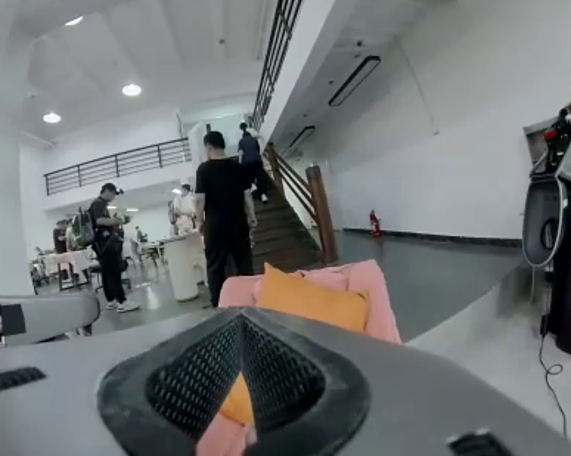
What depth would a depth sensor at the camera report for pixel x=154, y=137?
Approx. 5.55 m
the camera and pixel x=394, y=83 more than 5 m apart? Write 1 for yes and 0 for no.
0
Does the white wall at x=431, y=149 lie beyond 1 m of the camera? Write 1 for yes and 0 for no. Answer "missing" if you can't see it.
1
